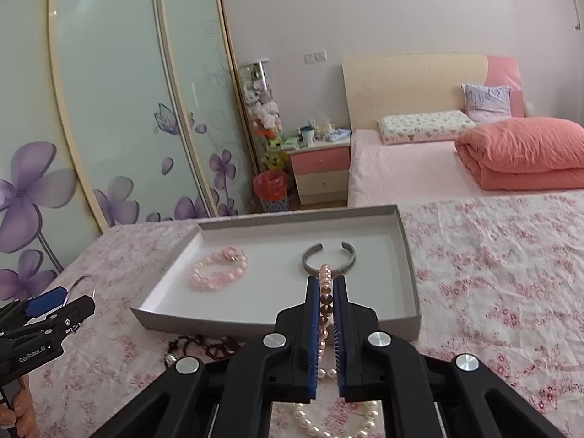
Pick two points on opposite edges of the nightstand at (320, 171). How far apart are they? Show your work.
True size ≈ 46.5 cm
Edge pixels: (317, 141), (323, 202)
Apparent size = sqrt((323 - 317)^2 + (202 - 141)^2) = 61 px
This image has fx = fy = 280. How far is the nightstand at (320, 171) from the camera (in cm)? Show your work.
Distance from the camera = focal length * true size / apparent size = 280 * 46.5 / 61 = 213.4 cm
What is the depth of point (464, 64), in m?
1.795
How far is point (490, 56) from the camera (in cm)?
172.9
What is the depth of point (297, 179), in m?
2.120
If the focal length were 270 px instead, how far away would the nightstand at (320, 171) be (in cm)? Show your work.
Distance from the camera = focal length * true size / apparent size = 270 * 46.5 / 61 = 205.8 cm
